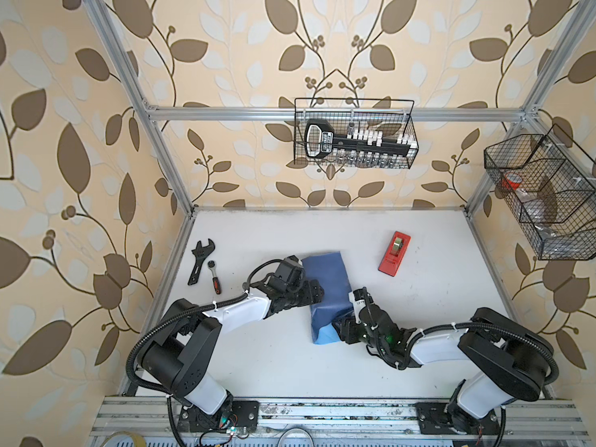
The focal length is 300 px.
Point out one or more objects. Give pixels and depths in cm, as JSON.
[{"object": "red white object in basket", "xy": [513, 182], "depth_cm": 82.1}, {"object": "black adjustable wrench", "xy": [201, 251], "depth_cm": 108.3}, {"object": "black socket set tool", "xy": [321, 139], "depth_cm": 85.4}, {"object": "red tape dispenser", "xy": [394, 252], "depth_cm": 102.5}]
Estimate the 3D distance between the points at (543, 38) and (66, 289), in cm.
134.5
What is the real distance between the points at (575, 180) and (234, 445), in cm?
105.9
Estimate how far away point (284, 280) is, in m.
0.718
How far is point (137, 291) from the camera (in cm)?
92.4
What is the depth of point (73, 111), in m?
0.685
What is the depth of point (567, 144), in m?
0.795
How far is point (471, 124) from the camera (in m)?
0.972
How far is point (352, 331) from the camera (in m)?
0.805
